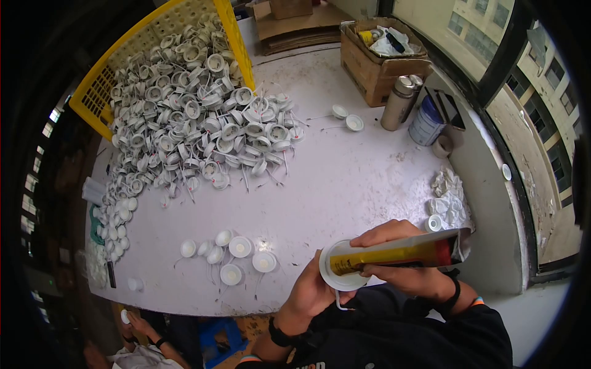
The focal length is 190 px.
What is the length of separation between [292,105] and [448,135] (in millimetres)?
699

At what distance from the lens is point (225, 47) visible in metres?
0.60

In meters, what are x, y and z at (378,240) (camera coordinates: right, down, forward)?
(0.072, 0.054, 0.157)

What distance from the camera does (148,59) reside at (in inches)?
21.22

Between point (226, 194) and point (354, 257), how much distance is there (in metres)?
0.61

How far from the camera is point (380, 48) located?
22.97 inches

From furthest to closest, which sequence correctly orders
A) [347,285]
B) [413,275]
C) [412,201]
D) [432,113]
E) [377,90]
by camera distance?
1. [377,90]
2. [412,201]
3. [432,113]
4. [347,285]
5. [413,275]

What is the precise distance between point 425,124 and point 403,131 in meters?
0.13

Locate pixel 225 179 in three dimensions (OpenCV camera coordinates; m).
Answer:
(-0.278, -0.006, 0.675)

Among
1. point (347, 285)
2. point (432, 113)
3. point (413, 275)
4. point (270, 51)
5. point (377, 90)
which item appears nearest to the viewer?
point (413, 275)

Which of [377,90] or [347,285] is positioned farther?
[377,90]

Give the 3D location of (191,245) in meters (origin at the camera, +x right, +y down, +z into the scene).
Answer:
(-0.399, 0.238, 0.587)

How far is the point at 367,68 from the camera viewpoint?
60.3 centimetres

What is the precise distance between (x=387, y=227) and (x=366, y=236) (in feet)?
0.08

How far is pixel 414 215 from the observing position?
0.58 m

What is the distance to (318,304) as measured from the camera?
0.23 meters

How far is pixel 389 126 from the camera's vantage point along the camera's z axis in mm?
682

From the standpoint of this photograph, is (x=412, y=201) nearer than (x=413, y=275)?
No

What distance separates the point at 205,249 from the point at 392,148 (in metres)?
0.79

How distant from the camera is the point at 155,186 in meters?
0.71

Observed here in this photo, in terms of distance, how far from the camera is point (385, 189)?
62.0 centimetres

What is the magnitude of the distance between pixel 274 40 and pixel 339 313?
1368mm
